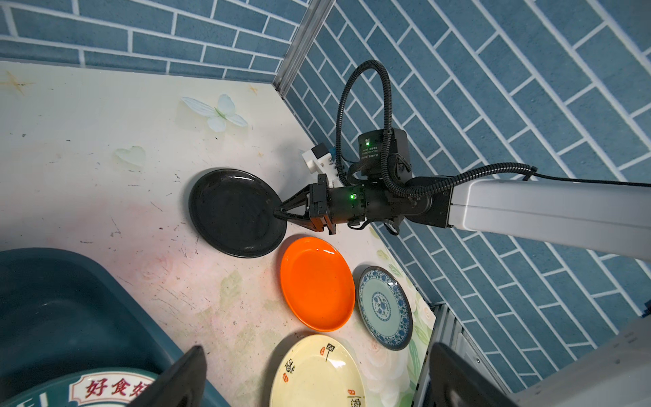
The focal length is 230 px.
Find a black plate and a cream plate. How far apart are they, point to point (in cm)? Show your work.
Black plate: pixel (236, 211), depth ~ 36.5 cm
Cream plate: pixel (317, 373), depth ~ 32.9 cm
Offset across the image ~ 25.6 cm
Depth offset = 36.5 - 32.9 = 3.6 cm
Straight-line distance = sqrt(offset across the image**2 + depth offset**2) = sqrt(25.6**2 + 3.6**2) = 25.9 cm
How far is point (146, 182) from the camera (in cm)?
31.3
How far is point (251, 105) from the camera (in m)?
0.519
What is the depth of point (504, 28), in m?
0.382
